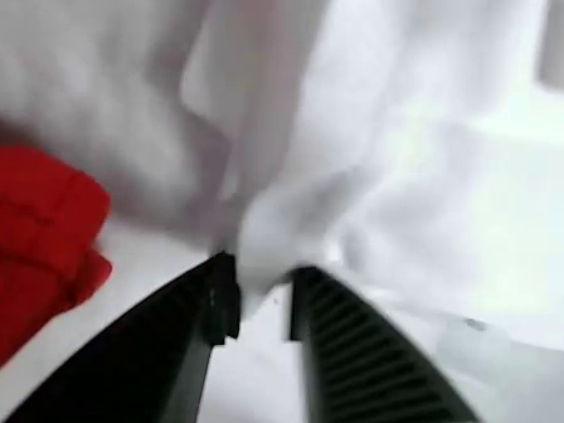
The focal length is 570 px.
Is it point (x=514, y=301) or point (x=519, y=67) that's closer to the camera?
point (x=519, y=67)
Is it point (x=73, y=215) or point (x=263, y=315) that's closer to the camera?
point (x=73, y=215)
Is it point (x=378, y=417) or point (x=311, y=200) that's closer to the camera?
point (x=378, y=417)
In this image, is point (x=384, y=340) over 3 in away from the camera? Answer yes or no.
yes
